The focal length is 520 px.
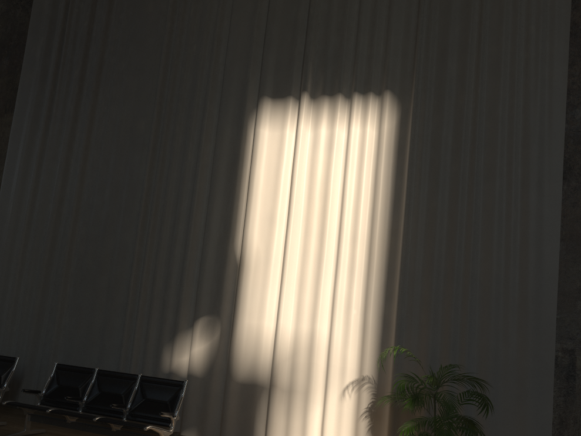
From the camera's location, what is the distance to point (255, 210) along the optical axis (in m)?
6.55

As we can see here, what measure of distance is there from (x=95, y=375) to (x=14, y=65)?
561 centimetres

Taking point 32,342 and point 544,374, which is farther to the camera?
point 32,342

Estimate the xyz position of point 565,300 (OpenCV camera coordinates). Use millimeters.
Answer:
(2890, 863, 5345)

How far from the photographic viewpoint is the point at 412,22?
21.5 feet

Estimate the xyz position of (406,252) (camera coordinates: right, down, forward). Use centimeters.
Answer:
(132, 40, 583)

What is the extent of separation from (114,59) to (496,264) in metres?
6.05

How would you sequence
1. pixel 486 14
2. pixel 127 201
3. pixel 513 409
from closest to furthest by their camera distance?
pixel 513 409 < pixel 486 14 < pixel 127 201

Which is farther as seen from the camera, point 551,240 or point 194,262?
point 194,262

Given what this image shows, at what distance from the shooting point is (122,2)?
320 inches

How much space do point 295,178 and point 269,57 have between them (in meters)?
1.71

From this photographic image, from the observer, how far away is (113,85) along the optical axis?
7.77m

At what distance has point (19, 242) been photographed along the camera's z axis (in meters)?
7.58

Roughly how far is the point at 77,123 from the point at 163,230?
2357mm

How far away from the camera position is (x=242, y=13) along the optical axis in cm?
735

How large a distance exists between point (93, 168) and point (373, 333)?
464 cm

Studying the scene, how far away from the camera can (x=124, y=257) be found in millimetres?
7024

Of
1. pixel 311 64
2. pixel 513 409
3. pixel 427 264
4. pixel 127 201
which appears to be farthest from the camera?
pixel 127 201

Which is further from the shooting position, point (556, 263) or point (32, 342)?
point (32, 342)

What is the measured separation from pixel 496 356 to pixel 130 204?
5.03 m

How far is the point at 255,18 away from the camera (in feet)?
23.7

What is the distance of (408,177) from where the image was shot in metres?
5.97

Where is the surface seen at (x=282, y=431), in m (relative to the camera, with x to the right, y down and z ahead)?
(-0.10, 2.49, 5.80)
